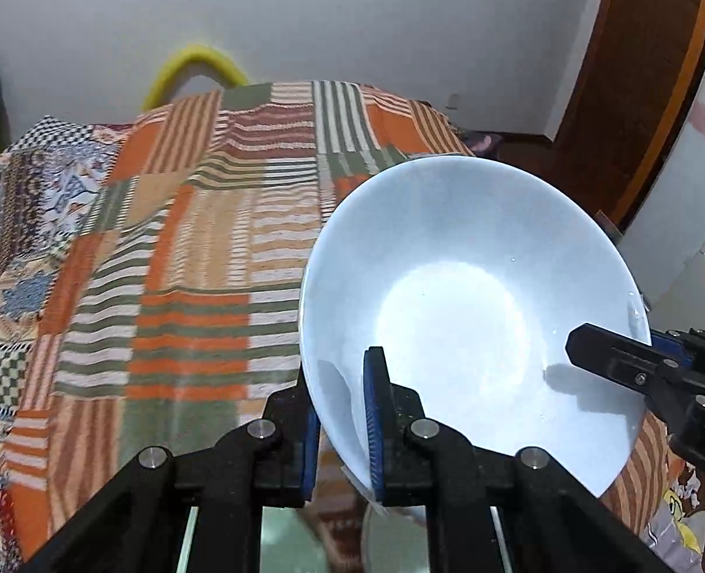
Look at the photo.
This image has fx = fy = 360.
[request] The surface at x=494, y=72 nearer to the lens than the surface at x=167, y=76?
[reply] nope
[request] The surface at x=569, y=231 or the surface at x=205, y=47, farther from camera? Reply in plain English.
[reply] The surface at x=205, y=47 is the more distant one.
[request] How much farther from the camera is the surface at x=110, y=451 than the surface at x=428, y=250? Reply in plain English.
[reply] Approximately 7.3 cm.
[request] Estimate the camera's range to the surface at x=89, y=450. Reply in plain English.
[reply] Its depth is about 22.3 cm.
